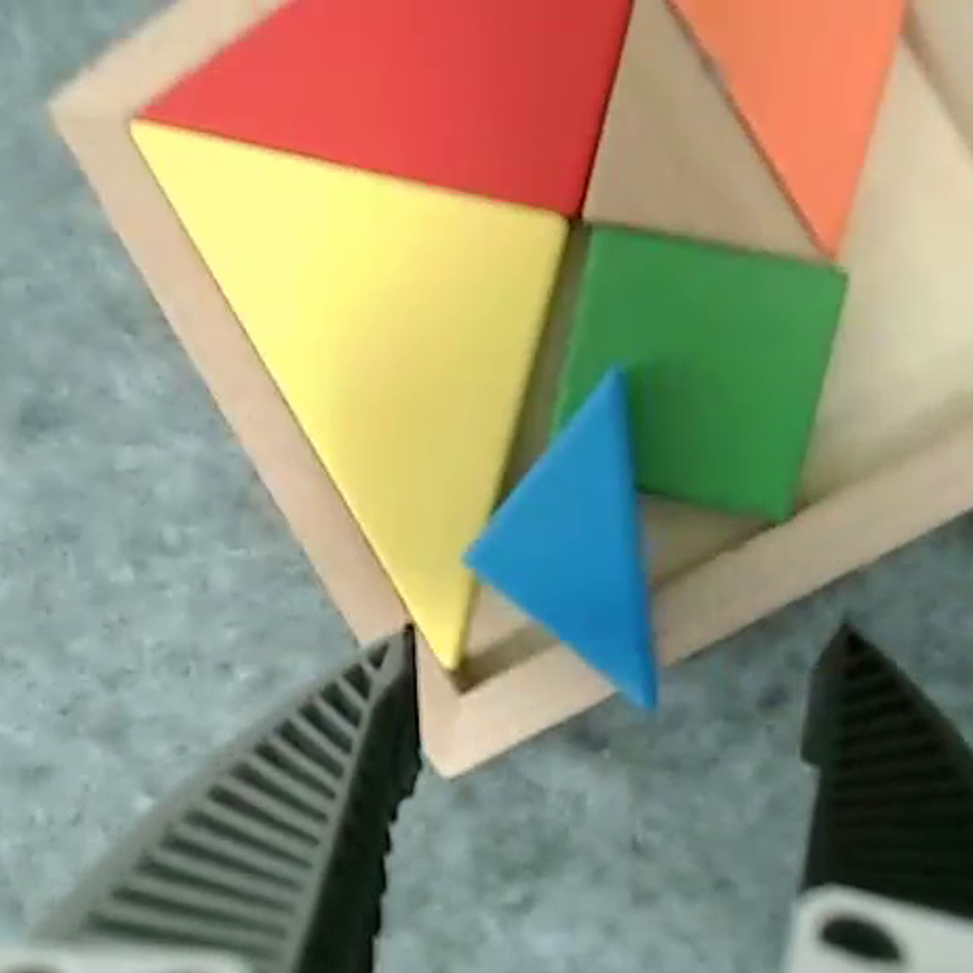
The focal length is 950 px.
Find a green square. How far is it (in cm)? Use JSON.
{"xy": [727, 369], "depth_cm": 12.8}
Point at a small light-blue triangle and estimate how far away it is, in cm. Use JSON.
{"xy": [580, 548], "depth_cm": 12.8}
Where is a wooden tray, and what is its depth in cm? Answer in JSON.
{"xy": [906, 472], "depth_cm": 13.0}
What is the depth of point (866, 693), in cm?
10.8
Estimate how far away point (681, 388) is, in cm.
12.9
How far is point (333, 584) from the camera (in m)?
0.141
